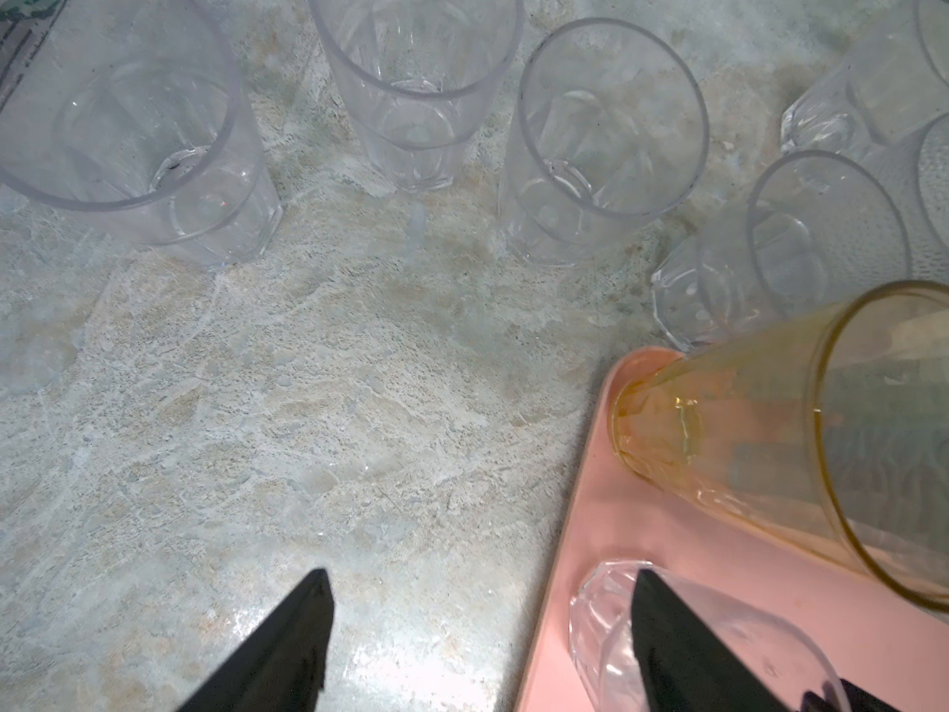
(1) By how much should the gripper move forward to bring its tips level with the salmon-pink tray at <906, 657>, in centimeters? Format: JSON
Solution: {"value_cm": 8.7}
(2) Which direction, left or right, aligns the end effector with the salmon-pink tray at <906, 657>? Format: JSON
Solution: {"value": "right"}
